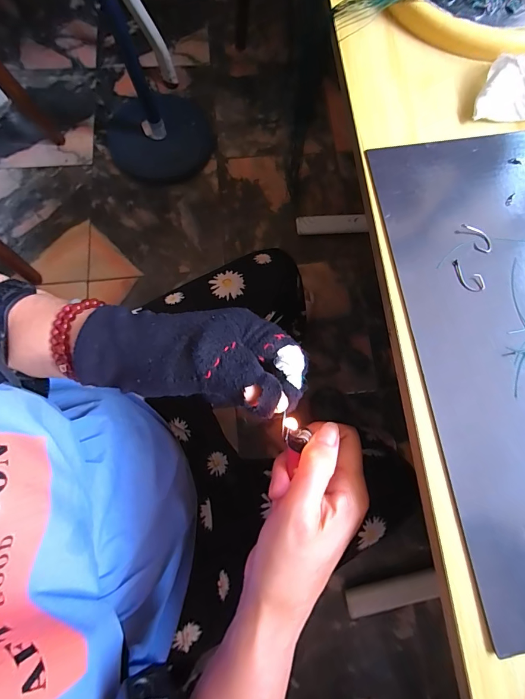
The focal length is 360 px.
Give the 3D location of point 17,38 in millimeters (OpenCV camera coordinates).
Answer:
(-867, -1116, 1198)

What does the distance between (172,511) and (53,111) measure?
4.631 feet

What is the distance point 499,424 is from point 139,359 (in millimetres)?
226

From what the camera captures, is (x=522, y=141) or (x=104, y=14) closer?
(x=522, y=141)

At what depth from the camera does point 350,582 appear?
3.170 feet

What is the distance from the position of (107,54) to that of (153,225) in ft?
2.275

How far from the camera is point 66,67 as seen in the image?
1183 millimetres

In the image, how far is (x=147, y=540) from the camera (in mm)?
359

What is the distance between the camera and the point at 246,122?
1.160m

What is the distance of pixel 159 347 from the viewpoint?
9.30 inches

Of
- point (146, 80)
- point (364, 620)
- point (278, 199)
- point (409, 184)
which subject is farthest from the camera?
point (146, 80)

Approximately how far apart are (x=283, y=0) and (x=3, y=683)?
1.695m

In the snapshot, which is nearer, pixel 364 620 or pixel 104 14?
pixel 364 620

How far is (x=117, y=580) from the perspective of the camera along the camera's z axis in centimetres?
33.4

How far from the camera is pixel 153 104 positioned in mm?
1135

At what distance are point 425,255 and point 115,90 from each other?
1.409 meters

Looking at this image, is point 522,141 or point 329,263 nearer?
point 522,141

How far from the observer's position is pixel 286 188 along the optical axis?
109.4cm

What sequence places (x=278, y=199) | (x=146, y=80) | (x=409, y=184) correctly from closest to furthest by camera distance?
(x=409, y=184), (x=278, y=199), (x=146, y=80)

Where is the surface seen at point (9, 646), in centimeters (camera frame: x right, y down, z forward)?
(-12.3, 14.3, 20.7)

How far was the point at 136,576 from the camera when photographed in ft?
1.141

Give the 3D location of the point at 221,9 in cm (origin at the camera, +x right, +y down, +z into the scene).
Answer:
(-16.5, -138.8, 129.4)

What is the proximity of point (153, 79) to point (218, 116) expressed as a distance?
0.298m
